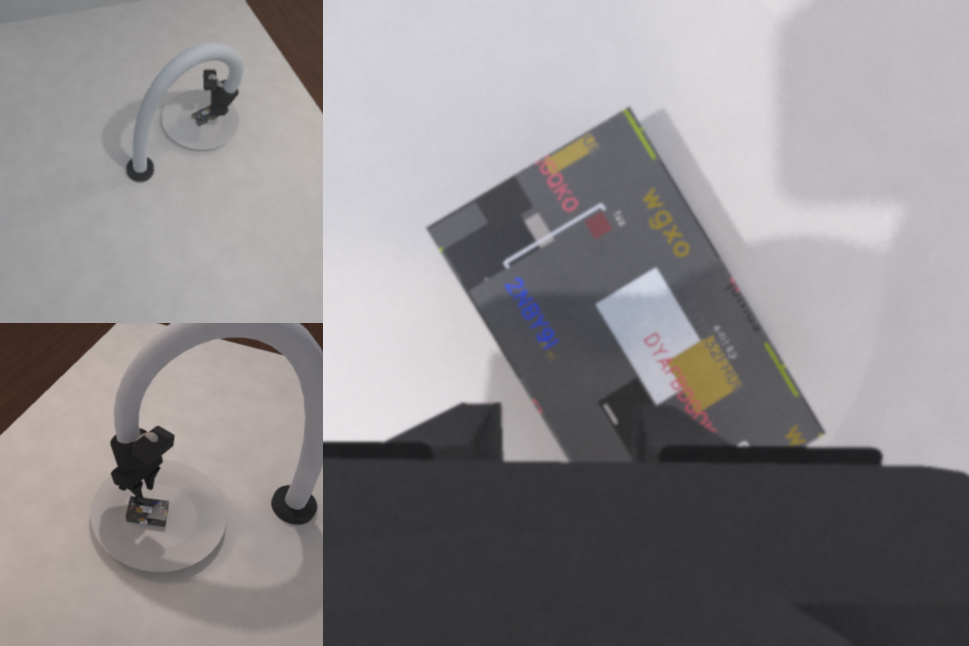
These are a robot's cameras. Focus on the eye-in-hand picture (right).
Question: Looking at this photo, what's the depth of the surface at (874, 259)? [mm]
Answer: Along the camera's viewing axis, the surface at (874, 259) is 183 millimeters out.

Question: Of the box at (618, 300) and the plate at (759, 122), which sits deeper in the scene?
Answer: When the box at (618, 300) and the plate at (759, 122) are compared by camera distance, the farther is the plate.

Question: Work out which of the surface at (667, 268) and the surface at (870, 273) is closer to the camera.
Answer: Looking at the surface at (667, 268) and the surface at (870, 273), the camera sits closer to the surface at (667, 268).

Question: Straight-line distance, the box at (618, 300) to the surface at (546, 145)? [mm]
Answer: The box at (618, 300) and the surface at (546, 145) sit about 46 millimeters from each other.

